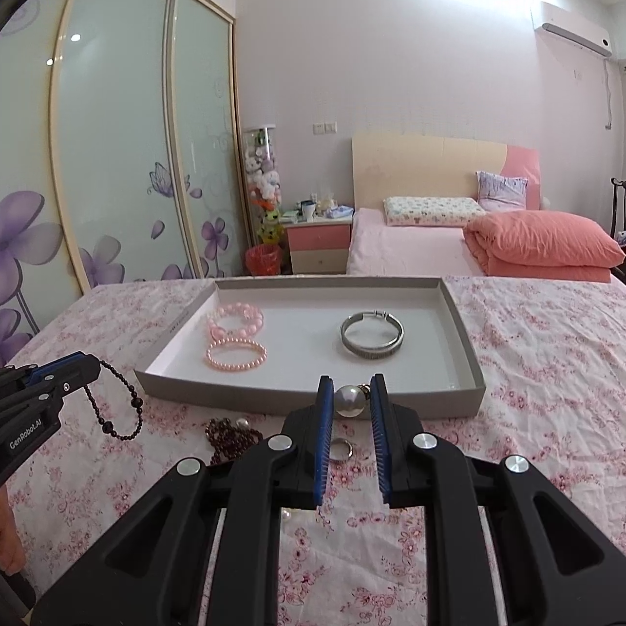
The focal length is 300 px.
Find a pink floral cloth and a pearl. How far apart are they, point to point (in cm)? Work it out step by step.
Pink floral cloth: pixel (602, 387), depth ≈ 22.6 cm
Pearl: pixel (348, 398), depth ≈ 12.2 cm
Offset across the image ≈ 26.9 cm
Depth offset = 22.6 - 12.2 = 10.4 cm
Straight-line distance = sqrt(offset across the image^2 + depth offset^2) = sqrt(26.9^2 + 10.4^2) = 28.8 cm
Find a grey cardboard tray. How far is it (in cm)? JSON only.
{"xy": [432, 376], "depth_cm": 27.5}
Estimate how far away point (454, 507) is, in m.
0.052
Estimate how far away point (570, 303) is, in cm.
37.8
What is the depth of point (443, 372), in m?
0.277
